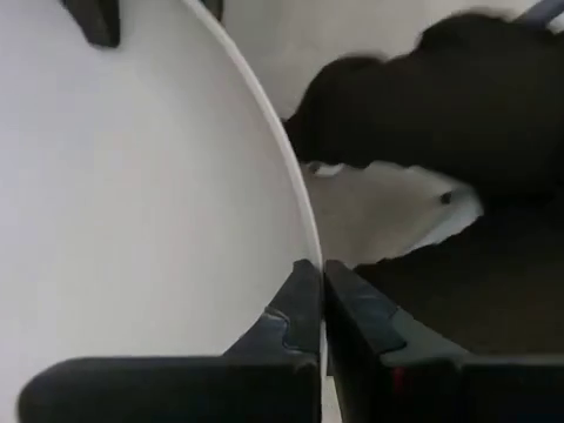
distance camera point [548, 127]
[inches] Estimated at 15.7 inches.
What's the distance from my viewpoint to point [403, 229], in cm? I'd estimate 108.6 centimetres.
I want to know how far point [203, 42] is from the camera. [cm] Somewhere near 11.7 centimetres.
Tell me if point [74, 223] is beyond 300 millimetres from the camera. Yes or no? no
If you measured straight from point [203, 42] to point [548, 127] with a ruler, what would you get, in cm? 41.7 centimetres or so.
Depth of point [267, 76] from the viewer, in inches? Roughly 40.9 inches.
